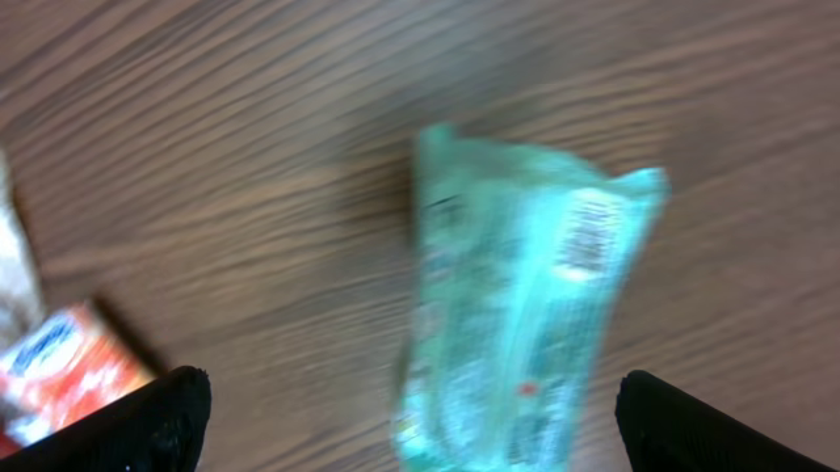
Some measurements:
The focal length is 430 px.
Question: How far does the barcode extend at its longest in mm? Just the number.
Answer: 30

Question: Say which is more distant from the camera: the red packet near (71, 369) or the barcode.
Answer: red packet

